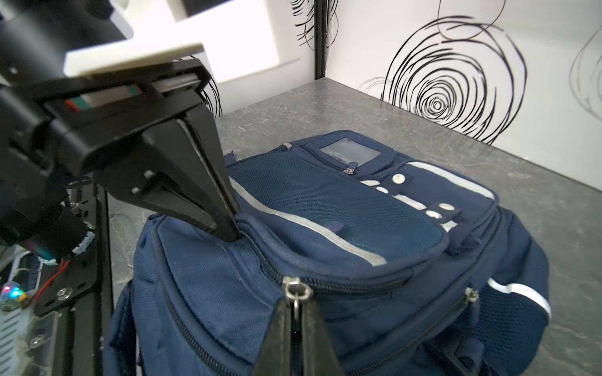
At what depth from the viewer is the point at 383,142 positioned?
1.586 feet

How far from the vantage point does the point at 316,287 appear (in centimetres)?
9.2

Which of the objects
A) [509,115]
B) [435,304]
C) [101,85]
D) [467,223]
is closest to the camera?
[101,85]

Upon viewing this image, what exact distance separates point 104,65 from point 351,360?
0.522ft

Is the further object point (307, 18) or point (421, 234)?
point (307, 18)

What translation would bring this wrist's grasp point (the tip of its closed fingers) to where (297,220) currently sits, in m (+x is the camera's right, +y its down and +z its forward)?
(0.003, -0.028, 0.057)

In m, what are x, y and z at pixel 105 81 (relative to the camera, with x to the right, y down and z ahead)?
(-0.081, -0.042, 0.090)

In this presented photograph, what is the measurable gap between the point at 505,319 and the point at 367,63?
68.5cm

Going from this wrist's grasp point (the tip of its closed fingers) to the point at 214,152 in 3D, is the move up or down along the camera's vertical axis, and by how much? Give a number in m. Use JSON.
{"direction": "up", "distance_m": 0.070}

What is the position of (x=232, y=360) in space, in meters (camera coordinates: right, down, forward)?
(-0.026, 0.070, 0.090)

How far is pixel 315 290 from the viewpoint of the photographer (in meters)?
0.092

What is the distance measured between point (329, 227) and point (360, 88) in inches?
27.39

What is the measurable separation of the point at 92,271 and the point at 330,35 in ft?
2.849

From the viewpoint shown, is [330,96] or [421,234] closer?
[421,234]

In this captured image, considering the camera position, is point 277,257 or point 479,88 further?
point 479,88

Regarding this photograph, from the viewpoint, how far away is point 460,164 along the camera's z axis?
0.420 metres

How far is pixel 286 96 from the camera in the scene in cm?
68.7

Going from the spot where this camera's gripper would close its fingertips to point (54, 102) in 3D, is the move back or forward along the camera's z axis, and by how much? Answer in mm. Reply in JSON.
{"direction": "back", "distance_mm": 19}

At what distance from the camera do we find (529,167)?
400mm

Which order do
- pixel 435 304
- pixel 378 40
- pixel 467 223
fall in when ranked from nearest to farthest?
pixel 435 304 < pixel 467 223 < pixel 378 40

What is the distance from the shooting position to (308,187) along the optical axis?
21.9 cm

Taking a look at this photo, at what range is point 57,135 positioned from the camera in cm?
7.6

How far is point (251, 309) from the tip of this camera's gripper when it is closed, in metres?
0.021

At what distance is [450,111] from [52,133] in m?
0.678

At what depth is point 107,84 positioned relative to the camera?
90 mm

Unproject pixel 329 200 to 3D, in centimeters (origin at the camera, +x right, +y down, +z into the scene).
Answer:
(3.2, 1.3, 19.4)

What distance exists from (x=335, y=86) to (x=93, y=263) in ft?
2.404
